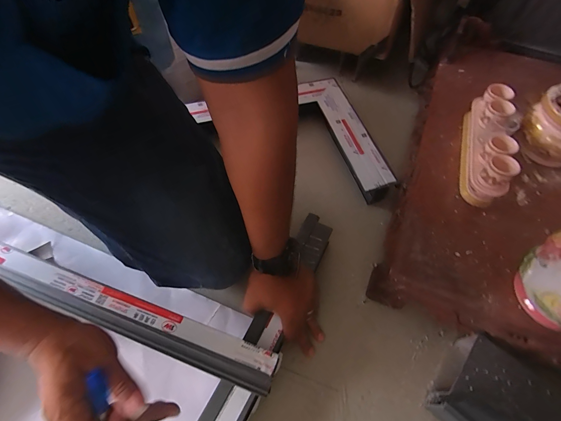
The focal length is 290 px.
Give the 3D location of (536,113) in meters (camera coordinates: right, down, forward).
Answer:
(0.446, -0.169, 0.511)

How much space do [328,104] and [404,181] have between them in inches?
10.44

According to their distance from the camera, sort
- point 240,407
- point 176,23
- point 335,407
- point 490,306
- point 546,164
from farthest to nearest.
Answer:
point 546,164
point 490,306
point 335,407
point 240,407
point 176,23

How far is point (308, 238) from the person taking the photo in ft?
1.673

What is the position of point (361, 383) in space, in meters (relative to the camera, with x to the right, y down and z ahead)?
(0.124, 0.266, 0.445)

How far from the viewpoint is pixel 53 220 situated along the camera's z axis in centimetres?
58.2

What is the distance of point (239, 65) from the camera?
8.43 inches

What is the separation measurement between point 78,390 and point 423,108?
30.53 inches

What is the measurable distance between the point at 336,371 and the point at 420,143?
472 millimetres

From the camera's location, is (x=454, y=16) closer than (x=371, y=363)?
No

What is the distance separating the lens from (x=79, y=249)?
0.544m

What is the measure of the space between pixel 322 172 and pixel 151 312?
1.406 ft

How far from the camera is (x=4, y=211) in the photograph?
1.899 ft

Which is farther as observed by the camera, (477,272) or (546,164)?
(546,164)

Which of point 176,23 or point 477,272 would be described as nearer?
point 176,23

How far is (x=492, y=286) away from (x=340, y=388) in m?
0.285

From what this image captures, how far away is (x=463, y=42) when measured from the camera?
27.93 inches

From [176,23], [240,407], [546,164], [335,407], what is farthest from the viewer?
[546,164]

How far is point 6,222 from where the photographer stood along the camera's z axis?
0.564m

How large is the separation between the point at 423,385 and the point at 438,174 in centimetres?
34.7

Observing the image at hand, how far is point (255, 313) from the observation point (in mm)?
441

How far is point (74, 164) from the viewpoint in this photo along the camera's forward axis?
1.093ft

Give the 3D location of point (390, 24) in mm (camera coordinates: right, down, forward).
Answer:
(250, -421, 667)
